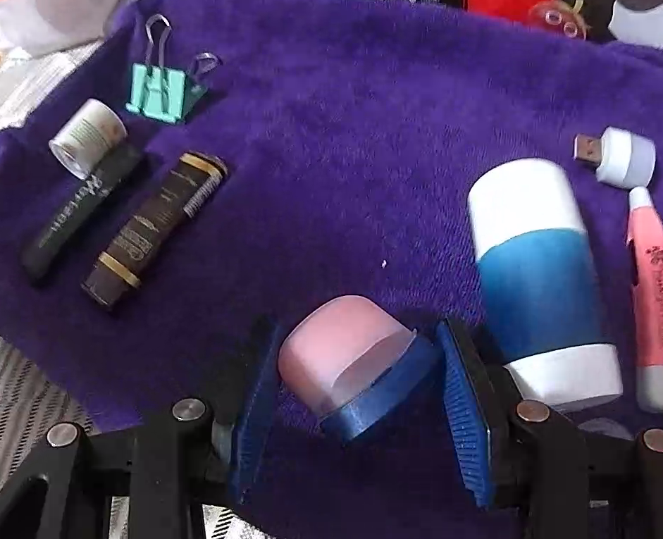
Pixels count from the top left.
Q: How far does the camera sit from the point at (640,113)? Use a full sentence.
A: In camera coordinates, the point at (640,113) has a depth of 14.7 cm.
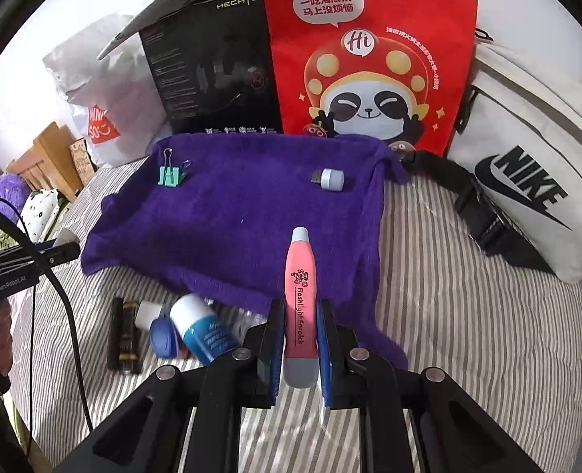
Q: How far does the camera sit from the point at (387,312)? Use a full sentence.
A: In camera coordinates, the point at (387,312) has a depth of 19.0 cm.
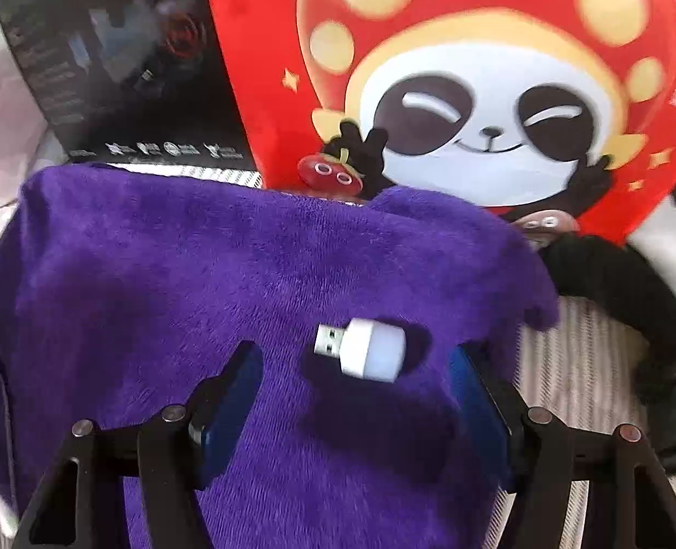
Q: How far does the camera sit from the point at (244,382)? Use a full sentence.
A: In camera coordinates, the point at (244,382) has a depth of 9.3 cm.
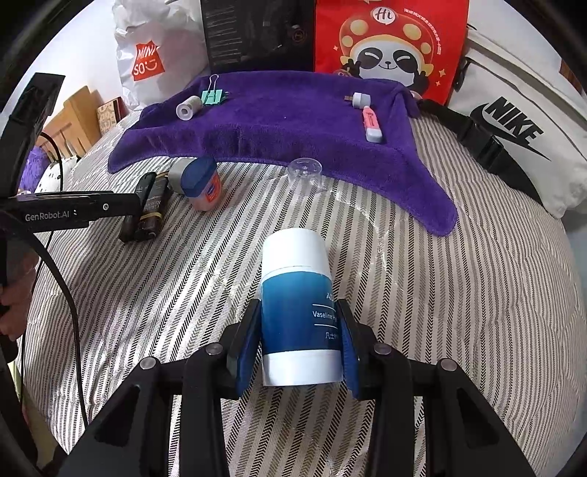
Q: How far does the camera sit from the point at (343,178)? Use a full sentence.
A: In camera coordinates, the point at (343,178) has a depth of 17.6 cm.
